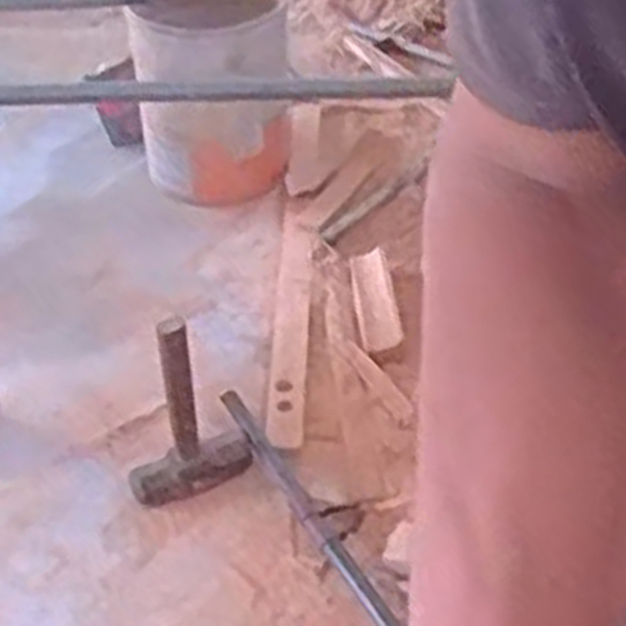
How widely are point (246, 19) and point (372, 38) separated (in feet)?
2.43

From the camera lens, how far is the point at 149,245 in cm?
205.2

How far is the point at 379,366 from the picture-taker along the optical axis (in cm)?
180.5

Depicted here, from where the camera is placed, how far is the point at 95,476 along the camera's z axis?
1.65 metres

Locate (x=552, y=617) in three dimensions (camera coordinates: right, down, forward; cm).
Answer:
(6.9, 8.7, 32.6)

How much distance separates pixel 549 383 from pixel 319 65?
2.30 m

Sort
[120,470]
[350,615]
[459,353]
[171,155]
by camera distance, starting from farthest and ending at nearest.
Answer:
[171,155] > [120,470] > [350,615] > [459,353]

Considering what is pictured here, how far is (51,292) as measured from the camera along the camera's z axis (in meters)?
1.93

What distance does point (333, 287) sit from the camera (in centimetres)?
195.7

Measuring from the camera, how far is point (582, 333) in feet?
1.19

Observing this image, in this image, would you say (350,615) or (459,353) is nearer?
(459,353)

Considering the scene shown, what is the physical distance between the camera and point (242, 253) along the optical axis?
2.05 m

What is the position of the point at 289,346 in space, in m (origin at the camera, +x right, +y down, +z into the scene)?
(-0.038, 0.054, 1.852)

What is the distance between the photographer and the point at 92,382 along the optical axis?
1.78 m

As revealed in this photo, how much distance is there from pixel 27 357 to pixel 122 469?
0.27 meters

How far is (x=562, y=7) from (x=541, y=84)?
33 millimetres

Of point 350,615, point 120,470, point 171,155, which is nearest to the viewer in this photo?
point 350,615

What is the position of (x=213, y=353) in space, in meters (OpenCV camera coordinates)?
(-0.158, 0.065, 1.828)

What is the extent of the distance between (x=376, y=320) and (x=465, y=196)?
1521 millimetres

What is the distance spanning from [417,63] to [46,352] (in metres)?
1.14

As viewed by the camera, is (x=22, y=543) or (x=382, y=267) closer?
(x=22, y=543)

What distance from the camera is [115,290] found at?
1940 mm

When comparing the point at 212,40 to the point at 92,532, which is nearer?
the point at 92,532
